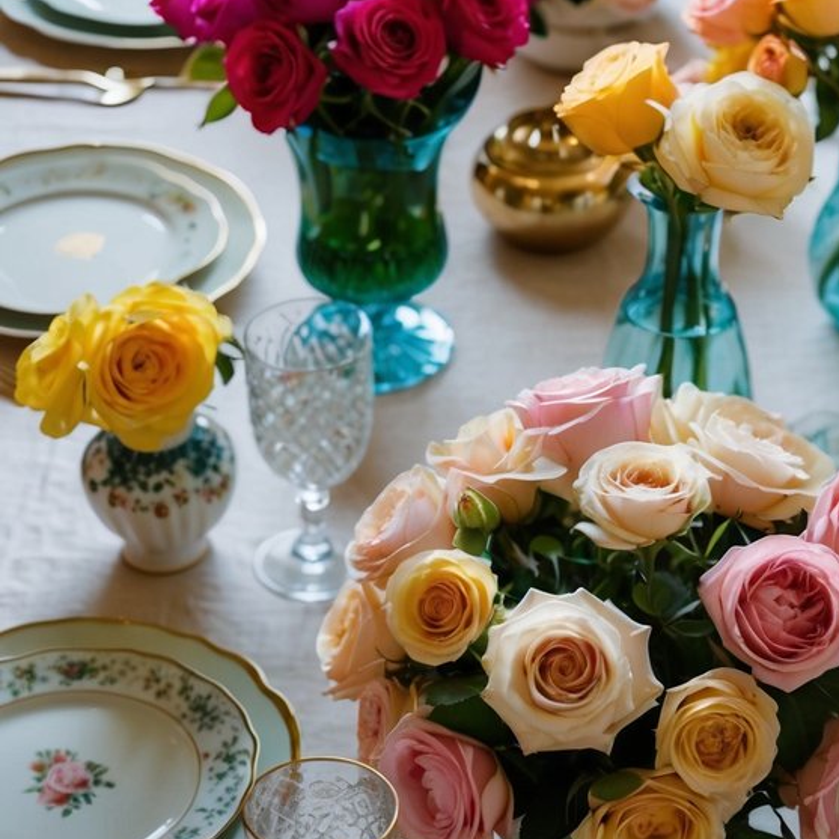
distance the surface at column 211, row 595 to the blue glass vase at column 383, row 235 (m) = 0.28
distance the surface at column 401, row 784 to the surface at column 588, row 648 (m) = 0.12
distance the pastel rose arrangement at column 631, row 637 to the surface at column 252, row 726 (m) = 0.33
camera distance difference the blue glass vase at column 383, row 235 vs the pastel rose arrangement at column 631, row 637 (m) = 0.55
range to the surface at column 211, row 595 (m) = 1.98
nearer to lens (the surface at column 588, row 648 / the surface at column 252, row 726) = surface at column 588, row 648
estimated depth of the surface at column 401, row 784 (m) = 1.64
